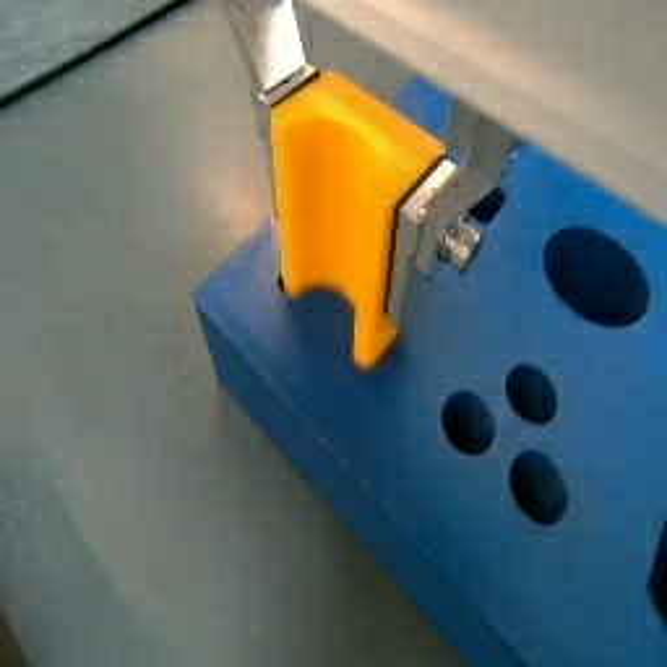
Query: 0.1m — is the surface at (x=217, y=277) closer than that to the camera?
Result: No.
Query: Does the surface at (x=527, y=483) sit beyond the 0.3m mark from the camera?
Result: No.
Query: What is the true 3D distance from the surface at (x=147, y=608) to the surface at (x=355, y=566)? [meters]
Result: Approx. 0.086m.
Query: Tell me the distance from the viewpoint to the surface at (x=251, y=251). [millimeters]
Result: Approx. 181mm.
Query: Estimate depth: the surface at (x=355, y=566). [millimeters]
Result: Approx. 172mm.
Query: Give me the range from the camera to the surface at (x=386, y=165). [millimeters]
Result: Approx. 116mm.
